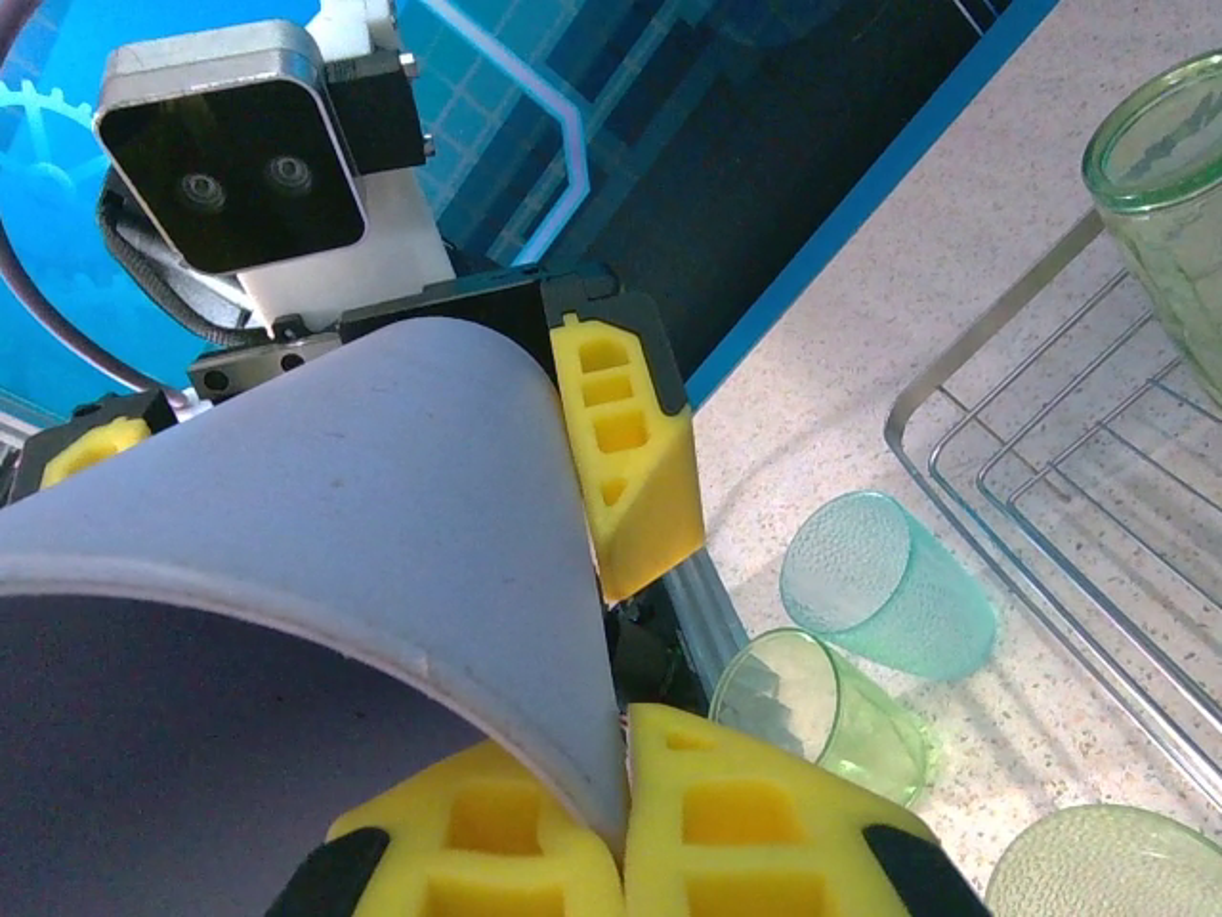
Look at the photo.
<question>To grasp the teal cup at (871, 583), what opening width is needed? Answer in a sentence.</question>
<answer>The real-world width of the teal cup at (871, 583) is close to 6.6 cm.</answer>
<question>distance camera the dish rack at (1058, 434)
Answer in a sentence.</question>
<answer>Relative to the camera, the dish rack at (1058, 434) sits at a depth of 41.5 cm.</answer>
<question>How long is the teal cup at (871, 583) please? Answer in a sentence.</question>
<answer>Measured along its longest side, the teal cup at (871, 583) is about 11.2 cm.</answer>
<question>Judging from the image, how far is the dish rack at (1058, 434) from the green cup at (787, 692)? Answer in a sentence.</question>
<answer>The segment joining the dish rack at (1058, 434) and the green cup at (787, 692) has a length of 21.4 cm.</answer>
